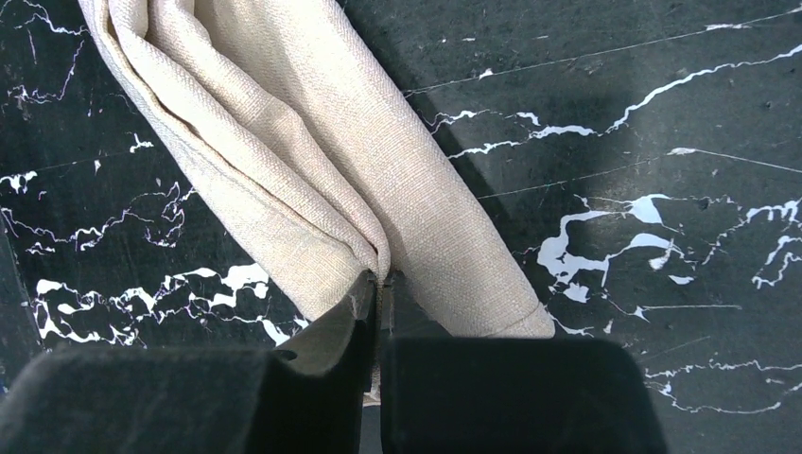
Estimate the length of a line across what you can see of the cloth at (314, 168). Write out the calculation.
True size ~ 8.4 cm
Edge pixels: (228, 230), (406, 103)
Size in the image = sqrt((406 - 228)**2 + (230 - 103)**2) = 219 px
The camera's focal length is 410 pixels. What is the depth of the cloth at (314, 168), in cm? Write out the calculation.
Distance from the camera = focal length * true size / size in the image = 410 * 8.4 / 219 = 15.7 cm
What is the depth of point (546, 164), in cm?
13.3
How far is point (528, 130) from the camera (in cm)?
13.3
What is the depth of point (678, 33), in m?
0.114
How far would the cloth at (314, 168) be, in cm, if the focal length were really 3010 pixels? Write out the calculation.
Distance from the camera = focal length * true size / size in the image = 3010 * 8.4 / 219 = 115.5 cm
